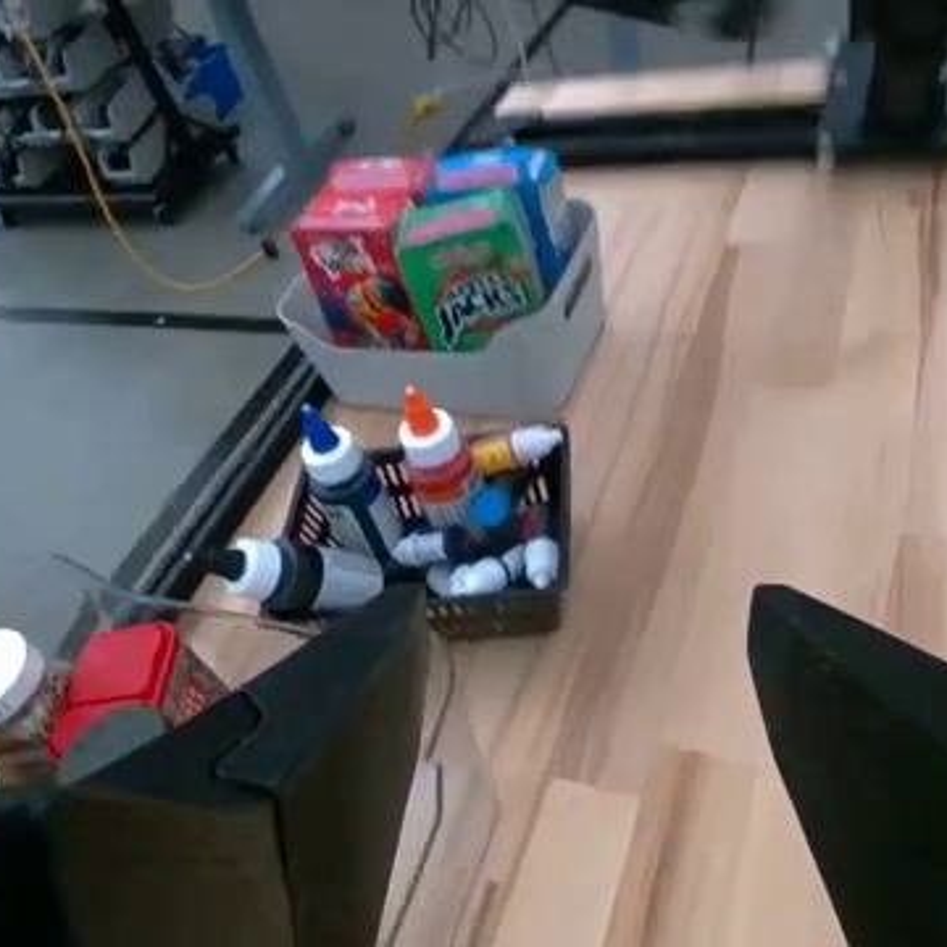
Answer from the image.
### Determine the physical width of the green box located at (466, 245).
~8.0 cm.

### If I'm looking through this camera, how far away is the green box located at (466, 245)?
~49.6 cm.

### What's the distance to the blue box located at (519, 169) from the camera position?
~50.9 cm.

